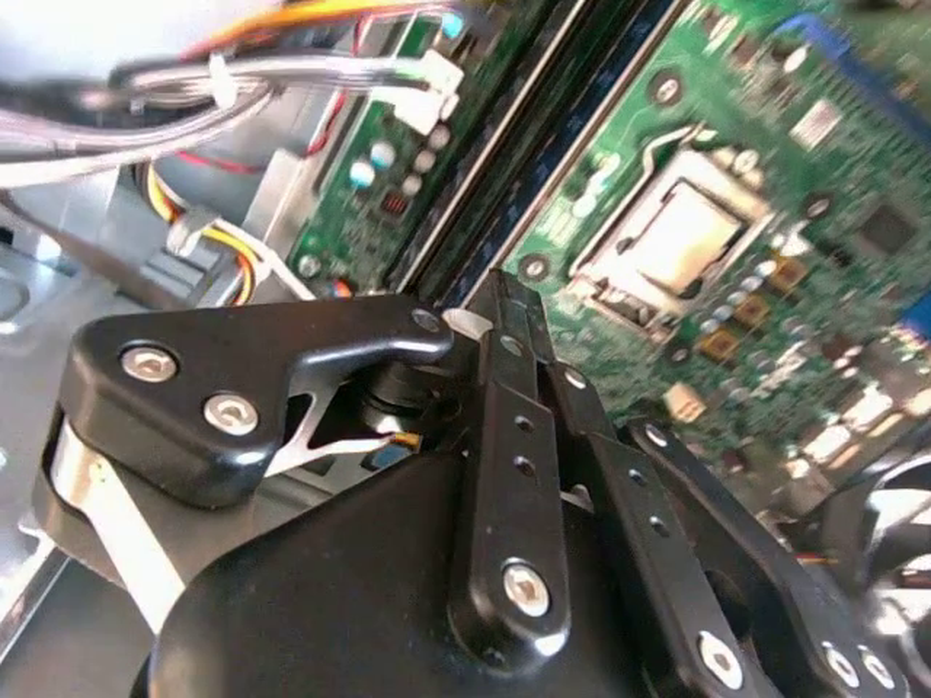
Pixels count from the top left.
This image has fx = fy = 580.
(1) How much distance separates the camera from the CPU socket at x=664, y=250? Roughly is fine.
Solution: 21 cm.
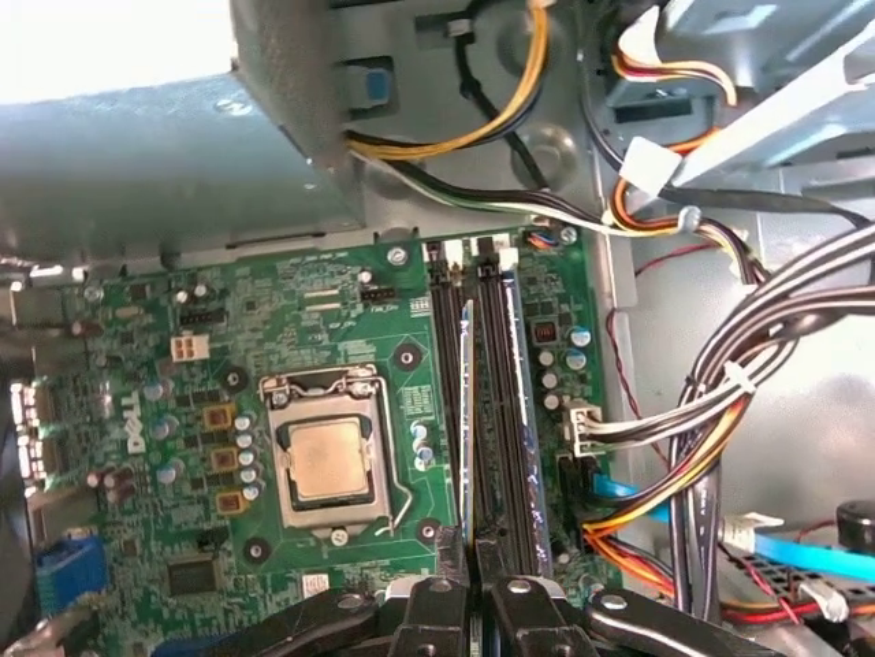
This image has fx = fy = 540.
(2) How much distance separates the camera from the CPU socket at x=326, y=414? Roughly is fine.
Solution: 23 cm.
